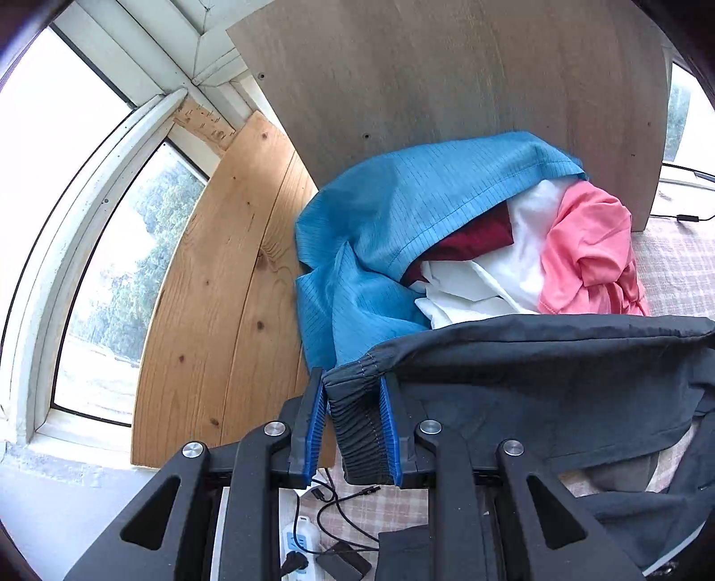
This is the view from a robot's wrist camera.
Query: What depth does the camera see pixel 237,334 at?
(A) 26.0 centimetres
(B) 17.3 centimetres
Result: A
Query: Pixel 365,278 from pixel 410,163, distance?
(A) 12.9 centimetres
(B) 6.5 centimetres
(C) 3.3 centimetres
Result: A
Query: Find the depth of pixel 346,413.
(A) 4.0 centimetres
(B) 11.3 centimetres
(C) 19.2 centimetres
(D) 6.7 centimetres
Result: B
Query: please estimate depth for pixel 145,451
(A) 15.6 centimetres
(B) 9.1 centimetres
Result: A
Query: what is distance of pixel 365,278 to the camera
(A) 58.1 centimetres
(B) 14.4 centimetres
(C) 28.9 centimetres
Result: C
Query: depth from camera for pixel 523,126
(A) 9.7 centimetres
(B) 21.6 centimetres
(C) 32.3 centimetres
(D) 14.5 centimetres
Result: B
